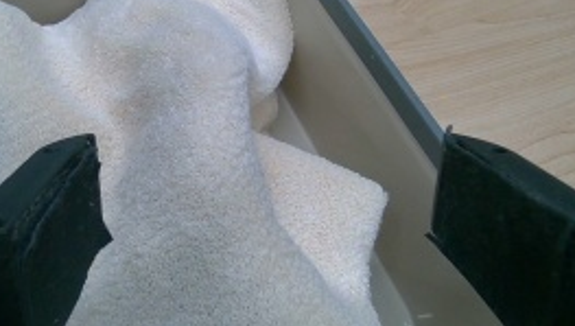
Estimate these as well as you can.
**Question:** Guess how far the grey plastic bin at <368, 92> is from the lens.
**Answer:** ~224 mm

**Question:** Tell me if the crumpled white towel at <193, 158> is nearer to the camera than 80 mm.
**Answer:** no

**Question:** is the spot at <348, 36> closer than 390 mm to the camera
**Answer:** yes

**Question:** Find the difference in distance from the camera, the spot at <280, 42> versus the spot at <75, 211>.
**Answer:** ~169 mm

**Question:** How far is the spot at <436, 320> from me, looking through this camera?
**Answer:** ~229 mm

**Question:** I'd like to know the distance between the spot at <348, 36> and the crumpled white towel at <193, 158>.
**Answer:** ~112 mm

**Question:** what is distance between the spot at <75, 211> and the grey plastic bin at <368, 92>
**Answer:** ~167 mm

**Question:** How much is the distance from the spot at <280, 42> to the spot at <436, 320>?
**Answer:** ~152 mm

